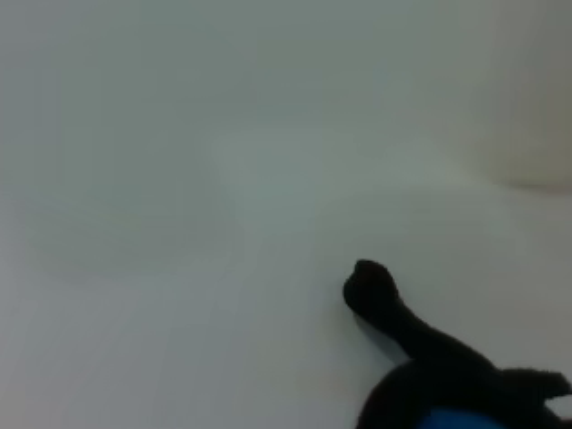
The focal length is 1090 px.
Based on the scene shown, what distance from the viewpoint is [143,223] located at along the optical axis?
0.237m

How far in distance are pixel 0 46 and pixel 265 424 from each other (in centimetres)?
12.0

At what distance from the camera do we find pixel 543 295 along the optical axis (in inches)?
9.11

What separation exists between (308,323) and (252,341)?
0.48 inches

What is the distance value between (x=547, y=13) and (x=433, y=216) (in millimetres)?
57

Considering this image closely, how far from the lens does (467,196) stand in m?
0.245

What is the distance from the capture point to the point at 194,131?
25.3 centimetres

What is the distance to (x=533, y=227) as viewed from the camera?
24.1 cm

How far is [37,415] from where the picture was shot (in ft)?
0.690

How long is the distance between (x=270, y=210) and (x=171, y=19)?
0.215ft

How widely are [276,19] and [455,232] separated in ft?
0.250

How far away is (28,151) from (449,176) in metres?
0.096

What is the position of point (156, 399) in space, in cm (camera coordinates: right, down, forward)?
(-2.5, 3.5, 21.3)

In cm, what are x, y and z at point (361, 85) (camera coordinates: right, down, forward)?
(1.8, -3.1, 26.3)

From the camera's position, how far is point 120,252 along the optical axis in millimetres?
233

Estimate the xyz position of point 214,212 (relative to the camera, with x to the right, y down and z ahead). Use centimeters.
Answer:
(-1.6, 0.0, 24.0)

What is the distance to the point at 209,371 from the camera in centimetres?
21.7

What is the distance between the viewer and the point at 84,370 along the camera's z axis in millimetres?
216
